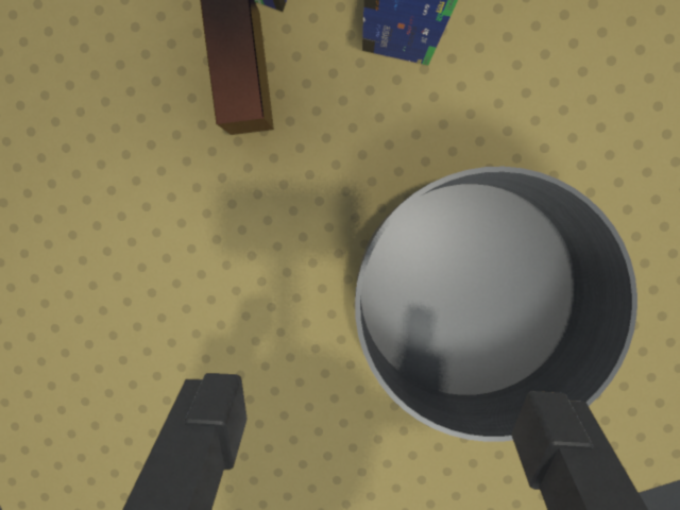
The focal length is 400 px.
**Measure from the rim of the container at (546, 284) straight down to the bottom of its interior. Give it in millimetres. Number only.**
44

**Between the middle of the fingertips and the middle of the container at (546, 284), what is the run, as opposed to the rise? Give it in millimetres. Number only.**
57

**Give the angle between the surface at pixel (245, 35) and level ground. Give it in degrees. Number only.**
0

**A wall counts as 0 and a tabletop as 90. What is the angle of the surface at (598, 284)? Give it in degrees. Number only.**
1

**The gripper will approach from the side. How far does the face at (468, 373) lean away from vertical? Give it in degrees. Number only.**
90

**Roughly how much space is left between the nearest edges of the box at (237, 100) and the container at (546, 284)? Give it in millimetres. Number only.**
80

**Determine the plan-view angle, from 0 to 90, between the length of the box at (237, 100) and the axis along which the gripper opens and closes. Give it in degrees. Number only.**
81

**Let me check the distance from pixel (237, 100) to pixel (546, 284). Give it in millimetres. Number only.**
192

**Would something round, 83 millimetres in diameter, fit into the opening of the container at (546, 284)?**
Yes

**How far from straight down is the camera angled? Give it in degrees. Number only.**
5

